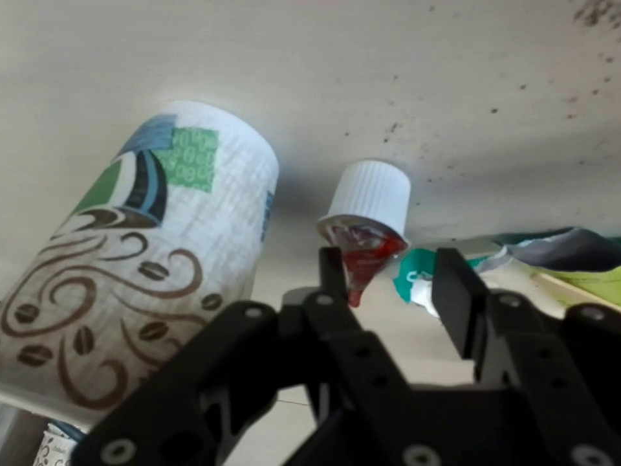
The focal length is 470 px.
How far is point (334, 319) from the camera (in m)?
0.117
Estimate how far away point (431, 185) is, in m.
0.182
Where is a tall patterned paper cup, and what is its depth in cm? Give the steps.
Position in the image: (145, 261)
Edges: (30, 409), (257, 133)
Apparent size = sqrt((257 - 30)^2 + (409 - 133)^2) = 357 px
Physical size: about 11.5 cm
Depth = focal length * physical size / apparent size = 470 * 11.5 / 357 = 15.1 cm
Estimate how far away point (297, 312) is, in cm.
12.8
